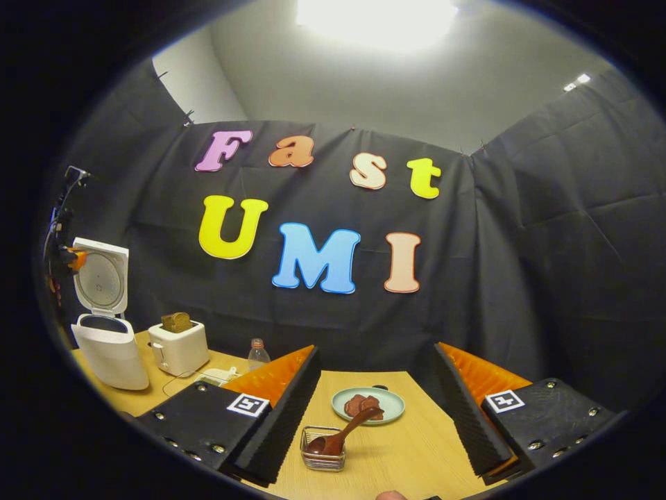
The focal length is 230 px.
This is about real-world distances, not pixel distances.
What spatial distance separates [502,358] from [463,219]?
0.79 meters

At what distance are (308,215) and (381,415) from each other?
0.88 meters

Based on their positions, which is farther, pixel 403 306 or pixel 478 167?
pixel 478 167

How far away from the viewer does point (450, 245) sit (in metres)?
0.96

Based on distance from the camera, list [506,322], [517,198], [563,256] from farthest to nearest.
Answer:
[517,198] → [506,322] → [563,256]

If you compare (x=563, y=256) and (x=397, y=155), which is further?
(x=397, y=155)

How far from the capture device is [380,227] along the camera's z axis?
3.200 ft

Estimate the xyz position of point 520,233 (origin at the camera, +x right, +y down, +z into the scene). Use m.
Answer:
(0.771, -0.084, 0.683)

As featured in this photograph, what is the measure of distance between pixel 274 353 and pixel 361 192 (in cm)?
90.0

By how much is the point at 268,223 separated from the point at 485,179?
118.8cm

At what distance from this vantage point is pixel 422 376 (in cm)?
78.5

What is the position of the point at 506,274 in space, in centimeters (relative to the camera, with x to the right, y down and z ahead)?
(69.7, 11.4, 70.3)

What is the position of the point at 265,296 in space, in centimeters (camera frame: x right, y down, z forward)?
(-28.6, 21.5, 87.9)

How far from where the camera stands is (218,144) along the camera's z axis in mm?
1018

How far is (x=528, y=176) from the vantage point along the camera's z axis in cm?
67.4

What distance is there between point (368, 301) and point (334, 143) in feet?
3.05

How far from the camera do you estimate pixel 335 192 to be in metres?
1.01

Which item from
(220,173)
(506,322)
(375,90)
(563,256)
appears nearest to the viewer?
(563,256)

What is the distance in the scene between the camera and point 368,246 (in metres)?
0.95

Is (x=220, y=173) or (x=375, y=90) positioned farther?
(x=375, y=90)

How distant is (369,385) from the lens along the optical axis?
577mm

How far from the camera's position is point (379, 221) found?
3.225 ft

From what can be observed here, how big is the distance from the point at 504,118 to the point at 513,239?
6.664 ft
